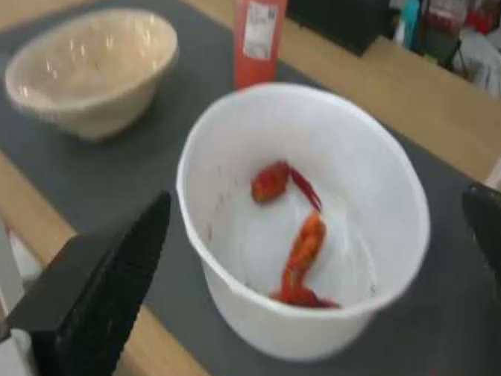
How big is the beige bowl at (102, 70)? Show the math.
Actual size: about 20.7 cm
Edges: (22, 111), (176, 34)
Size in pixels = sqrt((176 - 22)^2 + (111 - 34)^2) = 172 px
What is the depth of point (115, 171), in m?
0.432
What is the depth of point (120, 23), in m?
0.515
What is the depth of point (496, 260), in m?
0.105
